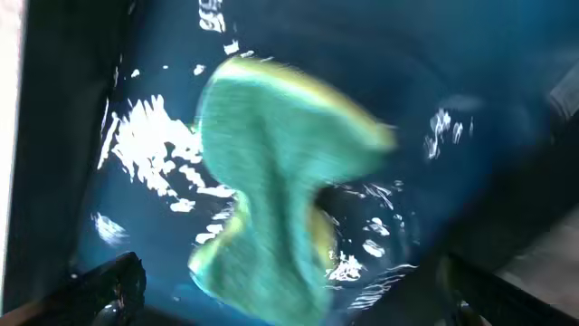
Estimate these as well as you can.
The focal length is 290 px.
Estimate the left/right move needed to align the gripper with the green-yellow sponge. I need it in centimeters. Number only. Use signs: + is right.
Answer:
0.2
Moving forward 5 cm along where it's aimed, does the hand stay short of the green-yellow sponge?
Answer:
Nope.
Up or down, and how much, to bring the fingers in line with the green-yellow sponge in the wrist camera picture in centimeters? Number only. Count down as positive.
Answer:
-3.5
